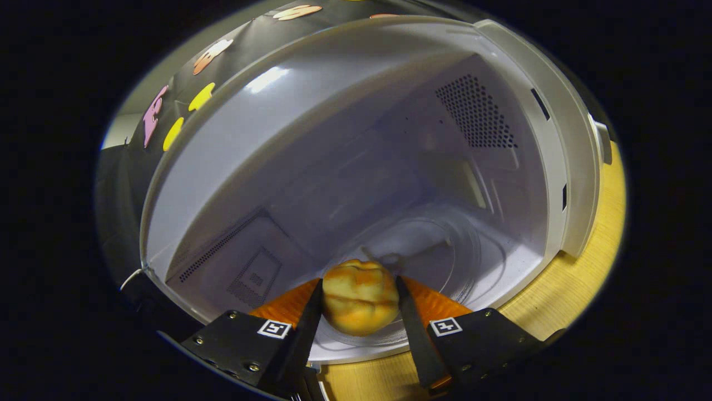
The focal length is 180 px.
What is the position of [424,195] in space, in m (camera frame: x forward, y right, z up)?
(0.293, 0.106, 0.024)

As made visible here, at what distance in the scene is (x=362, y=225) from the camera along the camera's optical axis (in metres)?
0.30

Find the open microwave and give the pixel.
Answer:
(578,166)

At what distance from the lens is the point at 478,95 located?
0.237ft

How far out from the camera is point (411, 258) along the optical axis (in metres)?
0.20

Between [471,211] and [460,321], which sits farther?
[471,211]

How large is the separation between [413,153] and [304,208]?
18.7 centimetres

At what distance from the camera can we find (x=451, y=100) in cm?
9.8

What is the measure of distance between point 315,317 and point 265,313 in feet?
0.11

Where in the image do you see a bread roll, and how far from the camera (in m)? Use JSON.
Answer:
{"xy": [360, 304], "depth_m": 0.100}

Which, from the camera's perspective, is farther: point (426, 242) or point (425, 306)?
point (426, 242)

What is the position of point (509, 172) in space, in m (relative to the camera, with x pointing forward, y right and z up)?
(0.096, 0.107, 0.029)

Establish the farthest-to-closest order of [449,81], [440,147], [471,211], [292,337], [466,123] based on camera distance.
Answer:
1. [471,211]
2. [440,147]
3. [466,123]
4. [449,81]
5. [292,337]

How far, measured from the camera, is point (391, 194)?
296 millimetres

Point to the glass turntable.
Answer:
(445,262)

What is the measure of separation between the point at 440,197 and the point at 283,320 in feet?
0.84

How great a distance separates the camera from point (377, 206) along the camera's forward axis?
299 millimetres

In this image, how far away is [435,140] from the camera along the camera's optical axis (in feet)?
0.54

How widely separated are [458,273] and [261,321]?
16.8 centimetres

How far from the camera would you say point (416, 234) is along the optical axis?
23.3 cm
